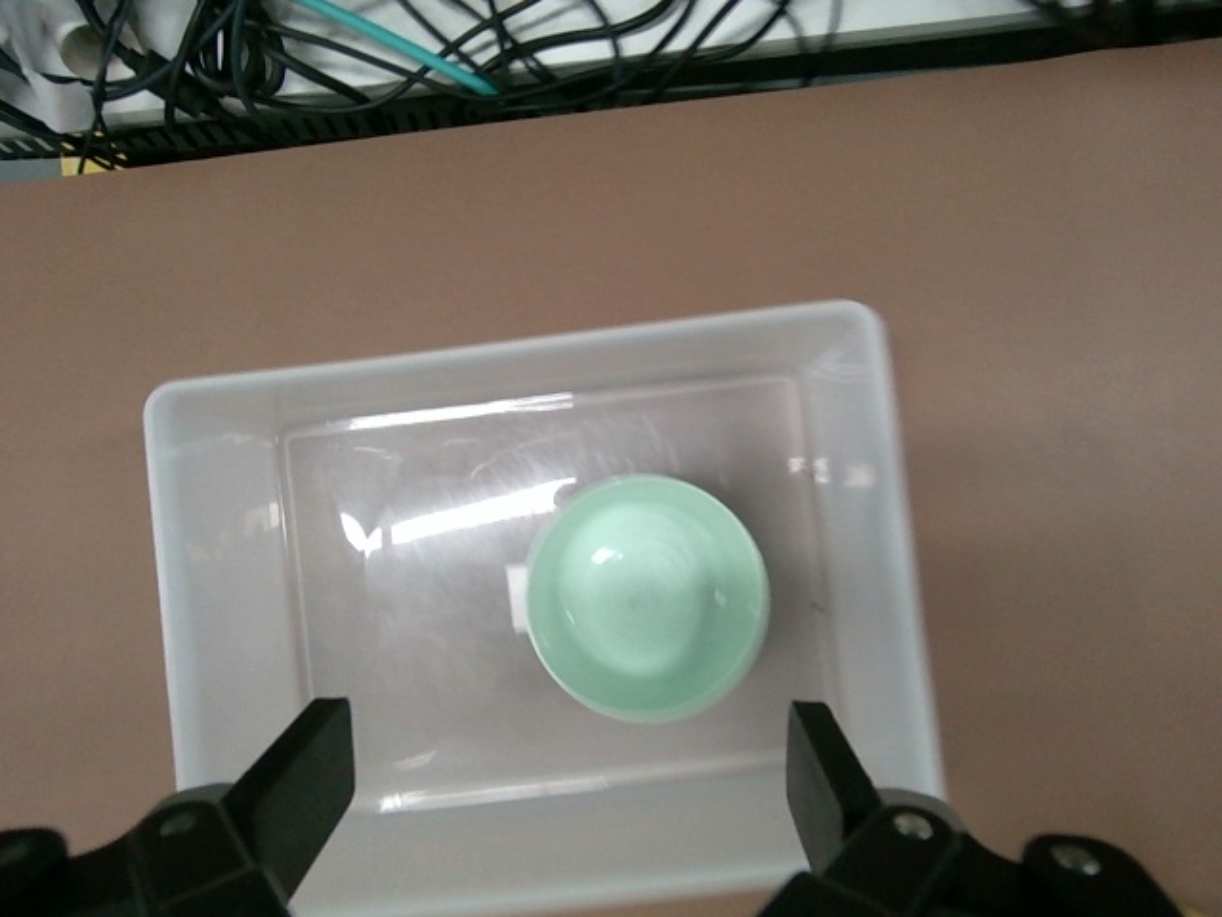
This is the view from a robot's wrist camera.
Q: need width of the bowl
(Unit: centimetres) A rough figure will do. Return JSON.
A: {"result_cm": 12}
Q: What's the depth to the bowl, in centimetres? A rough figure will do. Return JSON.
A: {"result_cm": 41}
